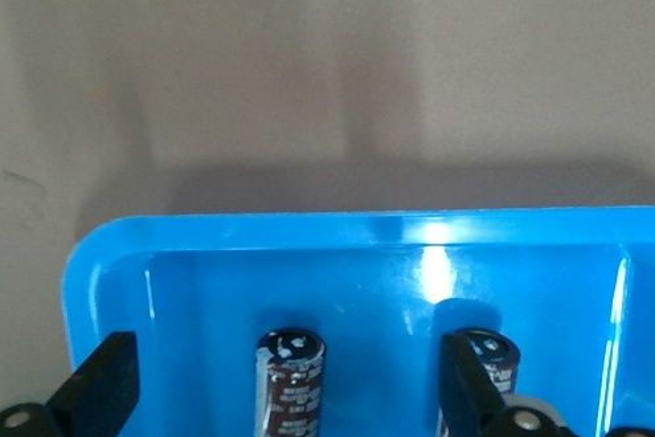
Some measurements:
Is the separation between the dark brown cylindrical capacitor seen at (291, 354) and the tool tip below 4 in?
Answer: yes
